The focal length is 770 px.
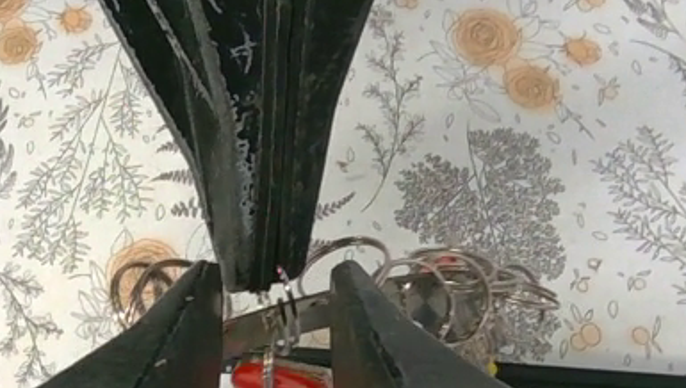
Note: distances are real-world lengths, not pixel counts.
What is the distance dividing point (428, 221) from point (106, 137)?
0.617 ft

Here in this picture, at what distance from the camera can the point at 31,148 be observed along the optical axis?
1.413 ft

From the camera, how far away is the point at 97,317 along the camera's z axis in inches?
15.50

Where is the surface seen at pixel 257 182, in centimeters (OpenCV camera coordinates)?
(-1.6, -0.2, 14.1)

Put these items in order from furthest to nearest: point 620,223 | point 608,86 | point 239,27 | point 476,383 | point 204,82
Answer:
point 608,86, point 620,223, point 204,82, point 239,27, point 476,383

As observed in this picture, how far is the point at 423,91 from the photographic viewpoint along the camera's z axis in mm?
445

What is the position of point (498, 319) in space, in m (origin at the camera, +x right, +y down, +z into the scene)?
(0.076, 0.063, 0.394)

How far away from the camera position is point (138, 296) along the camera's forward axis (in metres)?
0.397

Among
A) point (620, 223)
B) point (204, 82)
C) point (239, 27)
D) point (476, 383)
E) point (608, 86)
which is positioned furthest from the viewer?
point (608, 86)

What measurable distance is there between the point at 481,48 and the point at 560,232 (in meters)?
0.117

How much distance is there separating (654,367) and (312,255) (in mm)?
176

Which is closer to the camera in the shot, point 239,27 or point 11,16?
point 239,27

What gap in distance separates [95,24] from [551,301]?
0.310 m

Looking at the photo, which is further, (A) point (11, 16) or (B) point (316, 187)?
(A) point (11, 16)

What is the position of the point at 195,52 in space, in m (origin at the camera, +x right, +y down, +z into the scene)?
(-0.029, -0.027, 0.147)

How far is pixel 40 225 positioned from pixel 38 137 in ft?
0.180

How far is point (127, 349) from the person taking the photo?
0.097m

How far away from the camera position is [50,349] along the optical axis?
0.387 metres

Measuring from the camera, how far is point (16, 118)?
0.438 m

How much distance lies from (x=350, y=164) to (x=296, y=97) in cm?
29.1

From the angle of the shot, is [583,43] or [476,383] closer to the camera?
[476,383]

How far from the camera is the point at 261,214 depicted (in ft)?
0.475

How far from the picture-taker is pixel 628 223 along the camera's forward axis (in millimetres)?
415
